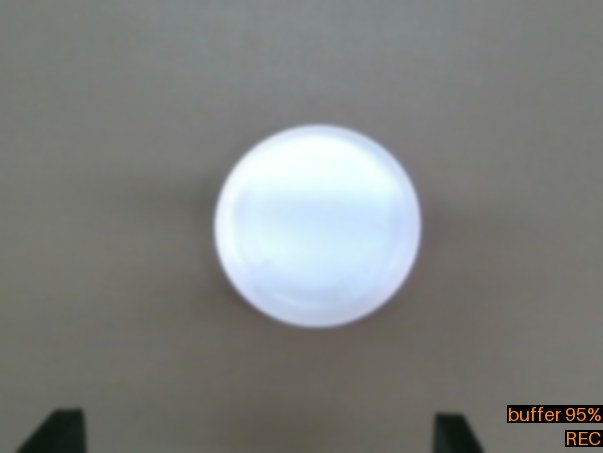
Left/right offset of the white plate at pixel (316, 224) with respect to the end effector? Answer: 26 mm to the right
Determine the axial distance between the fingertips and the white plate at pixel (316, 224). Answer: about 386 mm
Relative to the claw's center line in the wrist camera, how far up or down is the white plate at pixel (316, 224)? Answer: 3 mm up
